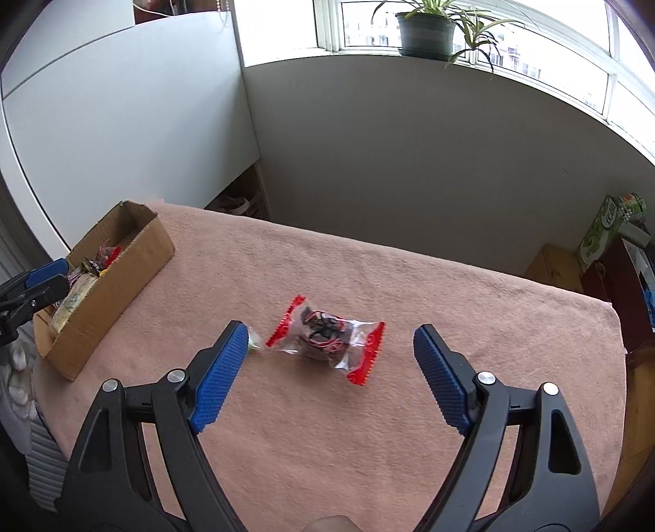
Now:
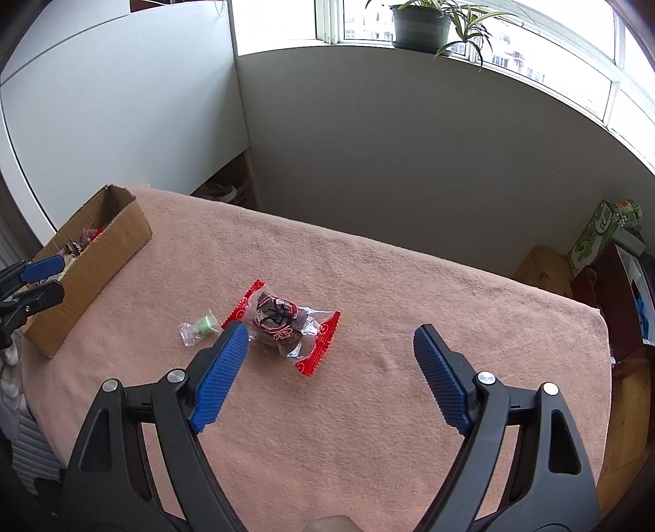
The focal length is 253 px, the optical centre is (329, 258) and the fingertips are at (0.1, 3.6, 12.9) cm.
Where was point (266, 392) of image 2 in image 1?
[316, 404]
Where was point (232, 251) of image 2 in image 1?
[265, 267]
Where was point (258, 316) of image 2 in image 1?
[306, 331]
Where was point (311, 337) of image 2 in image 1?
[359, 348]
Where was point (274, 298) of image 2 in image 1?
[319, 312]
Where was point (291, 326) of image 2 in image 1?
[340, 340]
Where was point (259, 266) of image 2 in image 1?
[295, 280]
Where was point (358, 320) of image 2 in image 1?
[398, 328]
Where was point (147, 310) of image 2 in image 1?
[179, 330]
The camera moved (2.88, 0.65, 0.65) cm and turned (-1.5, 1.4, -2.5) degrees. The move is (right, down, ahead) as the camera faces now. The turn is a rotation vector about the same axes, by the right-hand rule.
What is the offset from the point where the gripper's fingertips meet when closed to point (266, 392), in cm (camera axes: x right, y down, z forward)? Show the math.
Same point in image 1: (316, 404)
Lens distortion: too large to triangulate
Depth ≈ 16.9 cm
Right of the camera ≈ -4.8 cm
Down from the camera ≈ 10.2 cm
Offset = (right, down, depth) - fingertips = (-4.8, 10.2, 16.9) - (0.1, 3.6, 12.9) = (-4.9, 6.6, 4.0) cm
Would closing now pinch that exact spot? no
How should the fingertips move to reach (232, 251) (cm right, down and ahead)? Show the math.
Same point in image 1: (265, 267)
Lens distortion: too large to triangulate
Depth ≈ 26.4 cm
Right of the camera ≈ -10.6 cm
Down from the camera ≈ -0.7 cm
Offset = (right, down, depth) - fingertips = (-10.6, -0.7, 26.4) - (0.1, 3.6, 12.9) = (-10.7, -4.3, 13.5) cm
Would closing now pinch that exact spot? no
